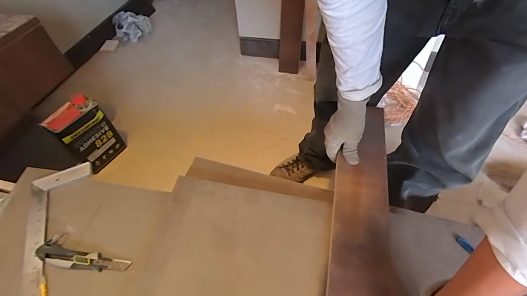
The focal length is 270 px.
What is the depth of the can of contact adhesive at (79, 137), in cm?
103.8
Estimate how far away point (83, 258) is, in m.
0.52
